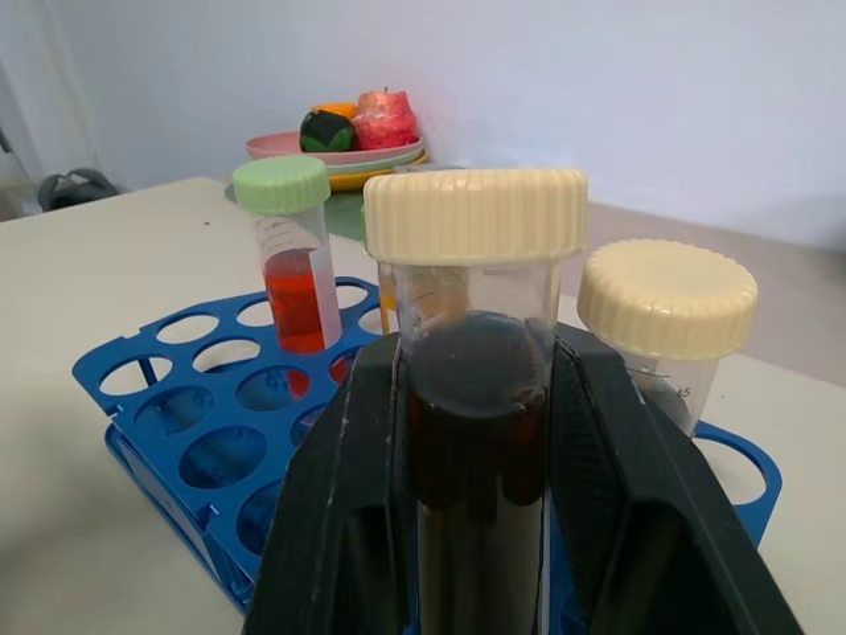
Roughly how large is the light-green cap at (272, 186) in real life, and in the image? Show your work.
True span: about 3.2 cm
Edge pixels: (234, 191), (328, 179)
Span in pixels = sqrt((328 - 234)^2 + (191 - 179)^2) = 95 px
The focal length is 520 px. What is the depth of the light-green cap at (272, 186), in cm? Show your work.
Depth = focal length * true span / span in pixels = 520 * 3.2 / 95 = 17.5 cm
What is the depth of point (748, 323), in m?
0.109
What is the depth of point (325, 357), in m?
0.192
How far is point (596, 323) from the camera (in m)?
0.117
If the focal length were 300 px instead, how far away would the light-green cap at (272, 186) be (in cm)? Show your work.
Depth = focal length * true span / span in pixels = 300 * 3.2 / 95 = 10.1 cm
